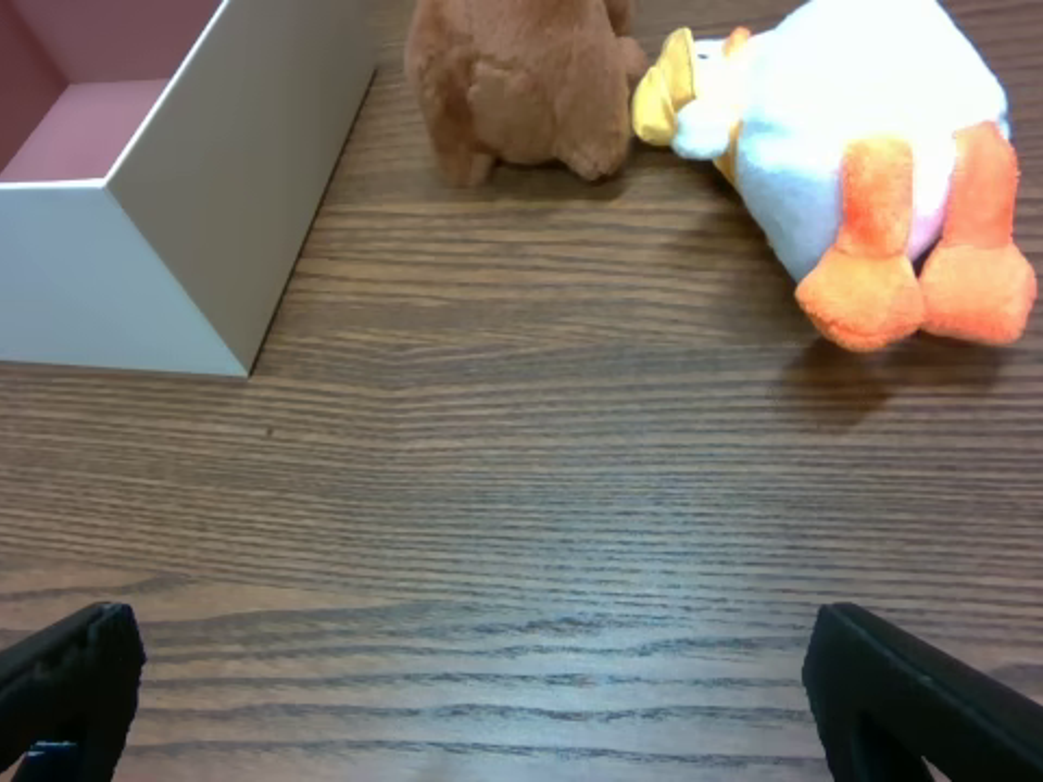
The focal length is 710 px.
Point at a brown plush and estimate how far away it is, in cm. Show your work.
Pixel: (522, 79)
Endpoints: (416, 93), (631, 93)
Apparent size = 631 − 416 = 215 px
Real size ≈ 8.0 cm
Depth = focal length × real size ÷ apparent size = 710 × 8.0 ÷ 215 = 26.4 cm
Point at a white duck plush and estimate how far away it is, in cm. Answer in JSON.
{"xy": [861, 131], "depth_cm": 18.6}
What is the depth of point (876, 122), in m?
0.186
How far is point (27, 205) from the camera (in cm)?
19.5
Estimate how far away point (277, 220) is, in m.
0.272
